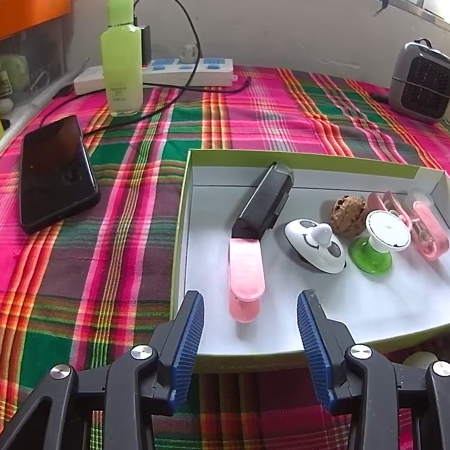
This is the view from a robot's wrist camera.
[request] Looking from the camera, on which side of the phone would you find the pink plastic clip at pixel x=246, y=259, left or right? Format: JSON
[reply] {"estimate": "right"}
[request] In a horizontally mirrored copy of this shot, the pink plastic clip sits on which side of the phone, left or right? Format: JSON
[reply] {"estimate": "left"}
